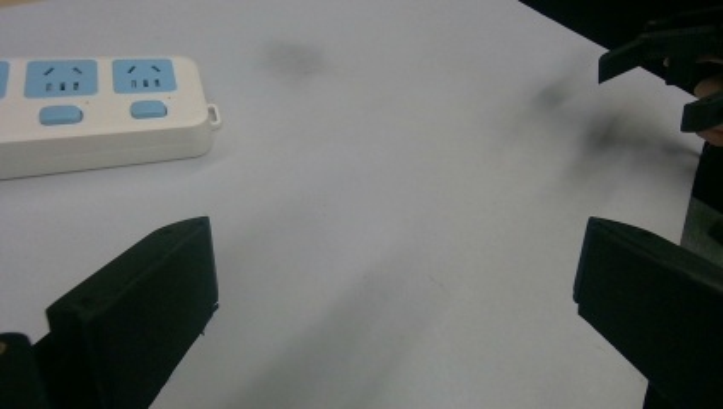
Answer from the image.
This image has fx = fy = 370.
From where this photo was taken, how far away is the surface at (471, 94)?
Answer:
0.360 m
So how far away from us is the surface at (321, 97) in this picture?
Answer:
0.305 m
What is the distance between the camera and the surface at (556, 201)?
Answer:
0.299 m
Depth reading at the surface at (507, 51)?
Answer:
0.428 m
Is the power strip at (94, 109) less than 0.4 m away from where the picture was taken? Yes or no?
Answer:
yes
